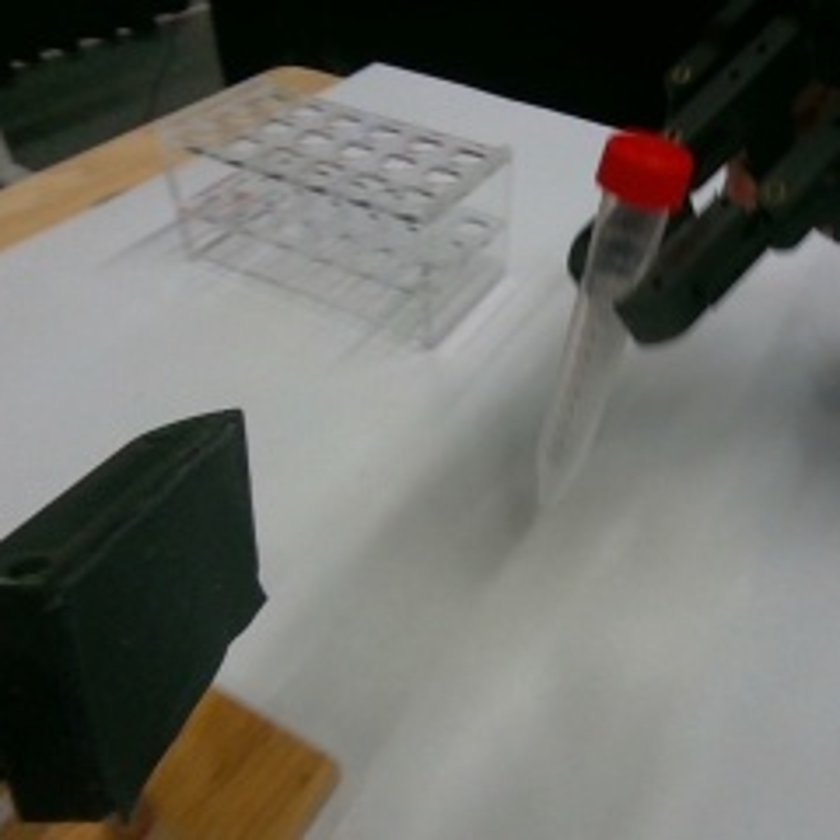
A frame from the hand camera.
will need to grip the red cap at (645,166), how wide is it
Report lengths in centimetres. Approximately 2 cm.
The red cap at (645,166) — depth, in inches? 7 in or so.
